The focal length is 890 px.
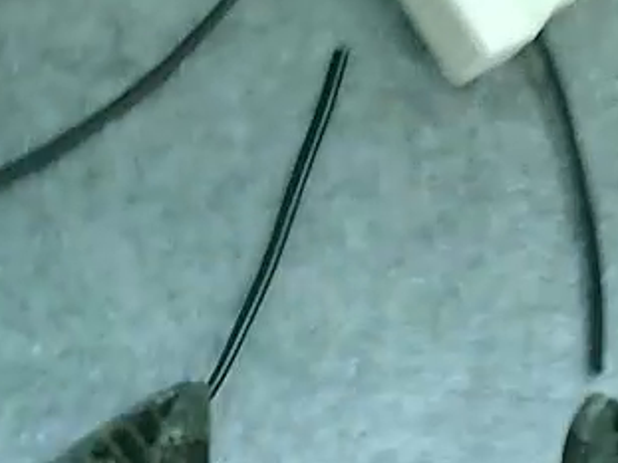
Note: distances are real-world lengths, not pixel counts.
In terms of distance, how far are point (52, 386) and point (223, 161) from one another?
8.6 cm

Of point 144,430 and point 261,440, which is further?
point 261,440

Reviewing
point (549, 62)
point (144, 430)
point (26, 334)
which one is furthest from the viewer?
point (549, 62)

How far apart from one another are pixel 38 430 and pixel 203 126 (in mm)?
105

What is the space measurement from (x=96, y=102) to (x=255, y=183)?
0.06m

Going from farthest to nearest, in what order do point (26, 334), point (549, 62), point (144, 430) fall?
point (549, 62) → point (26, 334) → point (144, 430)

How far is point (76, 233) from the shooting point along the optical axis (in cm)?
27.4

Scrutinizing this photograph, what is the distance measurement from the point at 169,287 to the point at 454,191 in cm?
9.5

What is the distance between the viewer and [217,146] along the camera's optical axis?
283 mm

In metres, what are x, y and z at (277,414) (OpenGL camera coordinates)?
(-0.010, -0.055, -0.269)

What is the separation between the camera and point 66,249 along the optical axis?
27.2 cm

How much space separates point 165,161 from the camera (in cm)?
28.1

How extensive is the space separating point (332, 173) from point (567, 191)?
7.6cm

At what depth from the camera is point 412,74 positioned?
0.29 meters

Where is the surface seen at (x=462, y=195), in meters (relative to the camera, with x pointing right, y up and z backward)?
(0.049, 0.011, -0.288)

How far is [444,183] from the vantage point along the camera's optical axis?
11.34 inches

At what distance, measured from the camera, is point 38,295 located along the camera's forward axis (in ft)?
0.88

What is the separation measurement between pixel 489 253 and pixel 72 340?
132 millimetres

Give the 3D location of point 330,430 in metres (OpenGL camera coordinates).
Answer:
(0.007, -0.060, -0.269)

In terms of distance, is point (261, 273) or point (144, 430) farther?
point (261, 273)

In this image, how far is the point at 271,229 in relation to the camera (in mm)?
280

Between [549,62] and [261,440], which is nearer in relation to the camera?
[261,440]

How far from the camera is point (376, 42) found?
0.30 meters
